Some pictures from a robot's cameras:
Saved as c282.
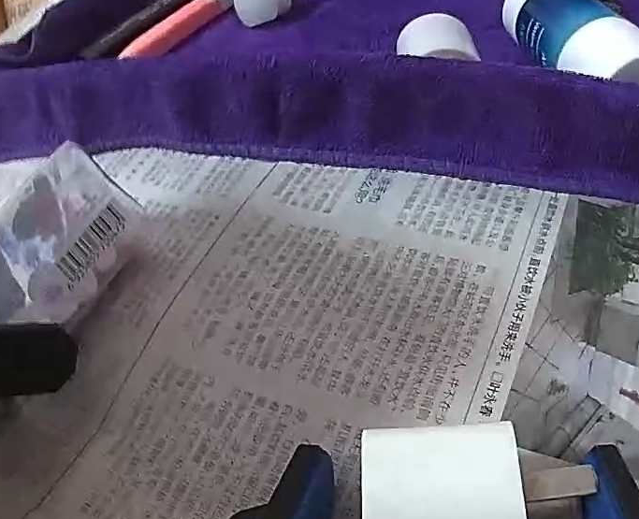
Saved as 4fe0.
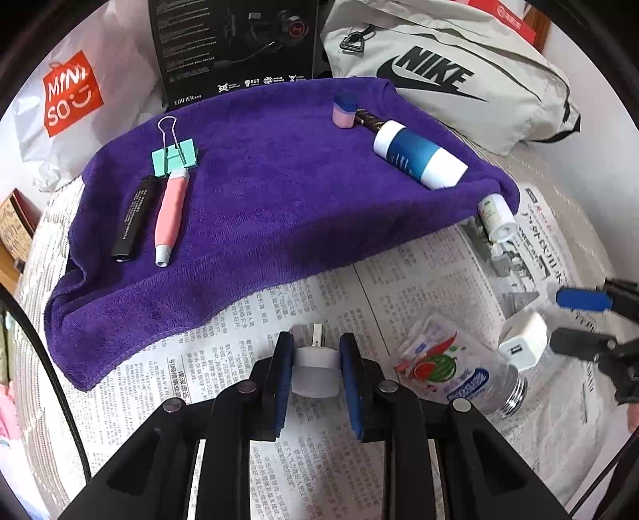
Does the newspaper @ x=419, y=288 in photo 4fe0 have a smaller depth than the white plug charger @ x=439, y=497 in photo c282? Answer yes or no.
no
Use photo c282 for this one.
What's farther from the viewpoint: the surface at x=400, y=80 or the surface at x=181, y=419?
the surface at x=400, y=80
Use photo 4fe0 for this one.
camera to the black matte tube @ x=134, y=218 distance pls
141mm
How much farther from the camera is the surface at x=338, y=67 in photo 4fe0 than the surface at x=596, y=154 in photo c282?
103mm
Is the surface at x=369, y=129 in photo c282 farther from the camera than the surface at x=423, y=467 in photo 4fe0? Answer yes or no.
yes
